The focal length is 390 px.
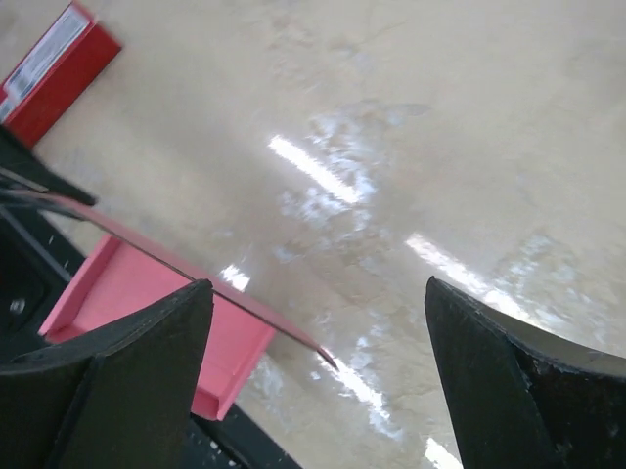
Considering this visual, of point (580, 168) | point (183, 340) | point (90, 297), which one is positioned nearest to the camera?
point (183, 340)

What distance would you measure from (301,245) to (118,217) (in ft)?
0.703

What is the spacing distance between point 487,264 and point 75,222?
1.440 ft

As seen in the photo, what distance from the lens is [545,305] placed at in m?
0.319

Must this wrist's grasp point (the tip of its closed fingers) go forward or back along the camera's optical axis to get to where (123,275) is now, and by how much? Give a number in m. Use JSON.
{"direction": "forward", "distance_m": 0.115}

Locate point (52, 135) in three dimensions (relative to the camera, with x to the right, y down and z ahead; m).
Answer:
(-0.327, -0.128, 0.464)

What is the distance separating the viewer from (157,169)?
423 millimetres

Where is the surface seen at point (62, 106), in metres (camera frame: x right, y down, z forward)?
(-0.312, -0.161, 0.458)

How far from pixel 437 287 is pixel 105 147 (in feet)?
1.454

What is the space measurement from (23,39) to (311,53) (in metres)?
0.394

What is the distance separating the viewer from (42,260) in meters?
0.432

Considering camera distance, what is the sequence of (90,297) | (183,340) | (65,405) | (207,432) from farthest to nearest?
(207,432) > (90,297) > (183,340) > (65,405)

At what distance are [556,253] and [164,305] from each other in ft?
1.063

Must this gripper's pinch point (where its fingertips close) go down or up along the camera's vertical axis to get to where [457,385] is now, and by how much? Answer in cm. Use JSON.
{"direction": "down", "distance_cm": 2.5}

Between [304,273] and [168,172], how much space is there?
0.191 metres

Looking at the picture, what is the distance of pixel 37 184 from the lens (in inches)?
6.72

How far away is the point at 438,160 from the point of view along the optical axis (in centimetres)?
35.7

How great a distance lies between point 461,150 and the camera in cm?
35.3

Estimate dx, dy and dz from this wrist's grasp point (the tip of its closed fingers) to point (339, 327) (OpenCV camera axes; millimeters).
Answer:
(19, 63, 205)

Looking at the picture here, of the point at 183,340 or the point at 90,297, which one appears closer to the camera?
the point at 183,340

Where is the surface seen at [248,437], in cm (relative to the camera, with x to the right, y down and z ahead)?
(-6.7, 18.5, 35.9)

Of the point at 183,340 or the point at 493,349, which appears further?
the point at 183,340

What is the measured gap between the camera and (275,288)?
1.226 feet

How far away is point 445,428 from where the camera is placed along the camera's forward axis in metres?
0.323

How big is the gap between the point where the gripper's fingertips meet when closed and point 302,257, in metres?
0.223

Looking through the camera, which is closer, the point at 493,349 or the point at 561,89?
the point at 493,349

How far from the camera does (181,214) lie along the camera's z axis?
40.8 cm
